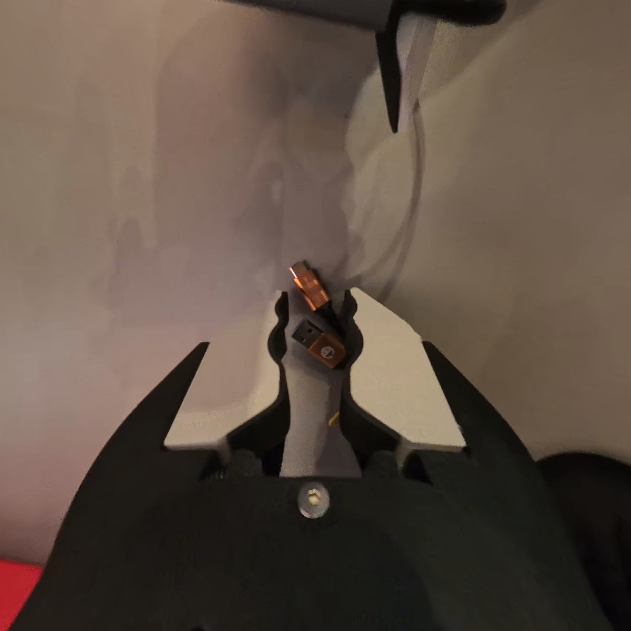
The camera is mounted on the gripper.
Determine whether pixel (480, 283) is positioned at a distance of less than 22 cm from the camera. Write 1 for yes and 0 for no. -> 1
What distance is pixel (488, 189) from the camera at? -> 14 cm
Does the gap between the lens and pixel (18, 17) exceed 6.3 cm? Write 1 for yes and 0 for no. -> 1
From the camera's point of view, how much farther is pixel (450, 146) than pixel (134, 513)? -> 9 cm
